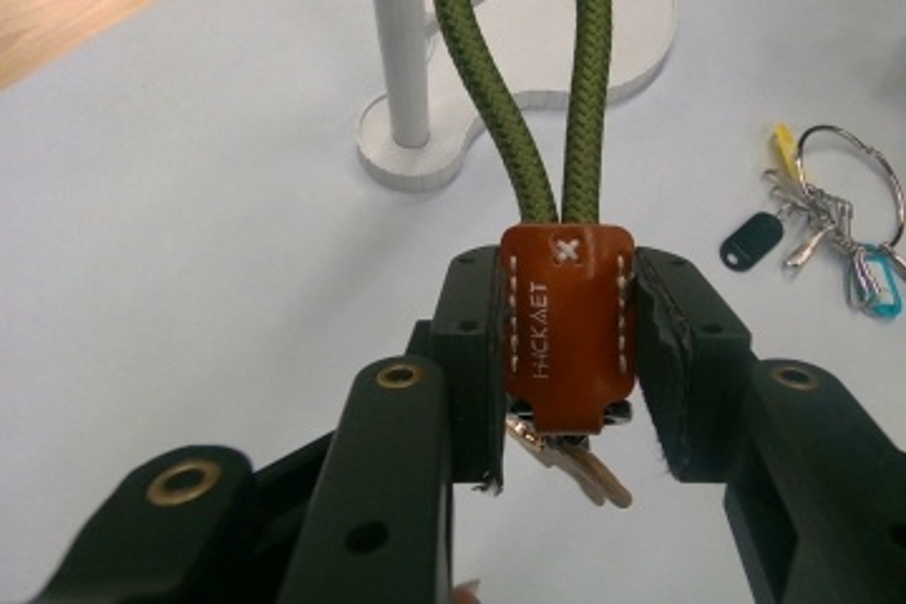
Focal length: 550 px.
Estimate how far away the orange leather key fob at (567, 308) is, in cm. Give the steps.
Physical size ≈ 3.7 cm
Edge pixels: (567, 225), (567, 434)
Size in pixels = 434 - 225 = 209 px
Depth = focal length × physical size / size in pixels = 550 × 3.7 / 209 = 9.7 cm
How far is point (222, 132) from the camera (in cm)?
29.1
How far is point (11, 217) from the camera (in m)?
0.26
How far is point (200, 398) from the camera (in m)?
0.25
